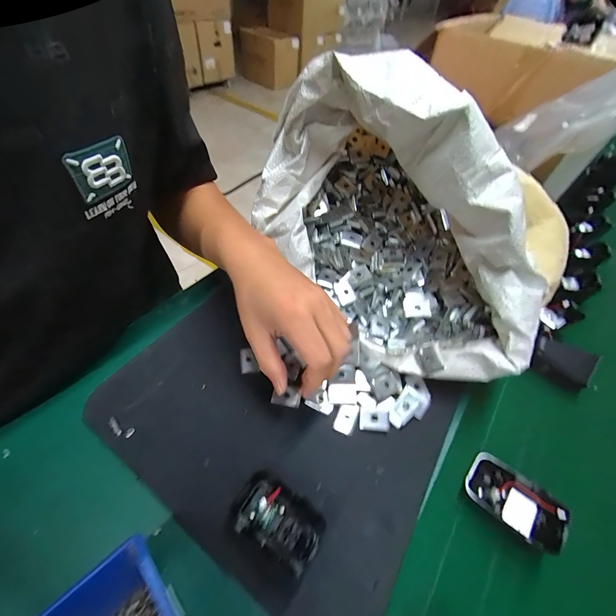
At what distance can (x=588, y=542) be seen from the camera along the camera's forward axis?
94.9 centimetres

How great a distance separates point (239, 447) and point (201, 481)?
0.038m

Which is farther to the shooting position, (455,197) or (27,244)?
(455,197)

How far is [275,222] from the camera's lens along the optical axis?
34.2cm

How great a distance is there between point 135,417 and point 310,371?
0.177 meters

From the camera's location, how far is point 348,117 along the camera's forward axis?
32.8cm

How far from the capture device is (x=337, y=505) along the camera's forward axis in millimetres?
242

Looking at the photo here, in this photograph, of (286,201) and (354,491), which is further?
(286,201)

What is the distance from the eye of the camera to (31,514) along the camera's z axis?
225mm

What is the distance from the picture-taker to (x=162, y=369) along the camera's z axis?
29.8 centimetres

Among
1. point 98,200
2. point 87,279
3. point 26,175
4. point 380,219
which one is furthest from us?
point 380,219

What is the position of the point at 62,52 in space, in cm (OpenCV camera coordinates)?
(-13.5, -14.0, 15.8)

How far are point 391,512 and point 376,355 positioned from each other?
13.9 cm

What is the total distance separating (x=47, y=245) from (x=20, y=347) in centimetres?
9.2

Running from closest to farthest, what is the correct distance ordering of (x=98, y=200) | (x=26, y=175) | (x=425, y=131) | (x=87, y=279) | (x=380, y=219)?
(x=26, y=175), (x=98, y=200), (x=87, y=279), (x=425, y=131), (x=380, y=219)

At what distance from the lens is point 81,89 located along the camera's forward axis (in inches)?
6.84

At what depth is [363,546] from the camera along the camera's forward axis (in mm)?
226

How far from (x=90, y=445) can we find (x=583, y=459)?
5.469ft

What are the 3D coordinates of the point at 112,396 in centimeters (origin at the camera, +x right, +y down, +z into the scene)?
(-19.0, 8.6, 28.0)

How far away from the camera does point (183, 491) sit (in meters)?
0.239

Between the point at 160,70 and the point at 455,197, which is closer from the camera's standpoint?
the point at 160,70

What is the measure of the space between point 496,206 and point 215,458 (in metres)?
0.335

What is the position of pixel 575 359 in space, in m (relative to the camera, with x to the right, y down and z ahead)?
(0.301, 0.058, 0.324)
